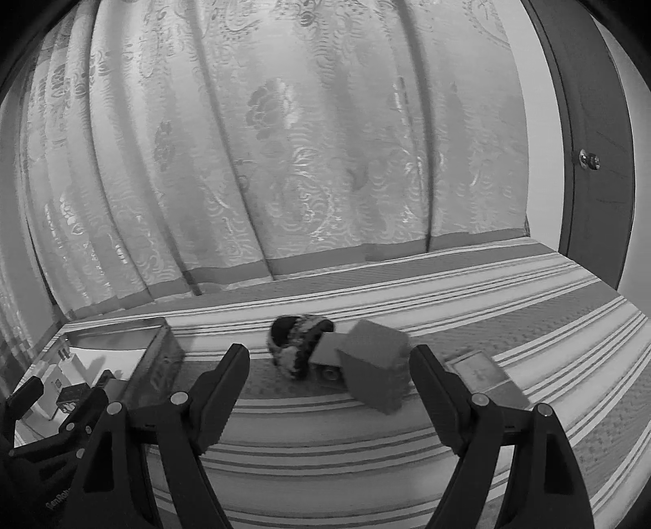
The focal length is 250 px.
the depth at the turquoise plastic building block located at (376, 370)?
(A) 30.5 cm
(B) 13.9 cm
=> (B)
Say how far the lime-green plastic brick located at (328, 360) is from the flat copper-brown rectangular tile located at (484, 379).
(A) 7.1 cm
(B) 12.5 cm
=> (B)
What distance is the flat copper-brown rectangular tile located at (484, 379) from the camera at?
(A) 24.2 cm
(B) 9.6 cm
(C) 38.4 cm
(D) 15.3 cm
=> (D)
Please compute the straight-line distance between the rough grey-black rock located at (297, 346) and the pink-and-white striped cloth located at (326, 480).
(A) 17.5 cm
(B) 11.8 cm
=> (B)
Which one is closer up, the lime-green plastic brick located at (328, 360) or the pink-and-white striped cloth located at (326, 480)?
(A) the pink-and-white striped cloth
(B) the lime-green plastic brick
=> (A)
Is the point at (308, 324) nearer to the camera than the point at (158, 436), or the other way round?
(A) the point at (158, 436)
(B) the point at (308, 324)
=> (A)
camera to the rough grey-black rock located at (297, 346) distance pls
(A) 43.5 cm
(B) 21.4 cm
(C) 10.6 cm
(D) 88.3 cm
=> (B)
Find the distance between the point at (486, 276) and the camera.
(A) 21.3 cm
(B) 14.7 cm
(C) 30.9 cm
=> (C)
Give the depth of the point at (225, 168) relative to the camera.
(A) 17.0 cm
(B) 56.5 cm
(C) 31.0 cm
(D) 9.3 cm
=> (C)
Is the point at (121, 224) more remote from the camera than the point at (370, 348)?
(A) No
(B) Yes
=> (B)
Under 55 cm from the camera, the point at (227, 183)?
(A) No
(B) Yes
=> (B)
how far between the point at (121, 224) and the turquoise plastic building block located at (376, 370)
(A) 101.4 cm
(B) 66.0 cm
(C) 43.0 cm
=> (C)
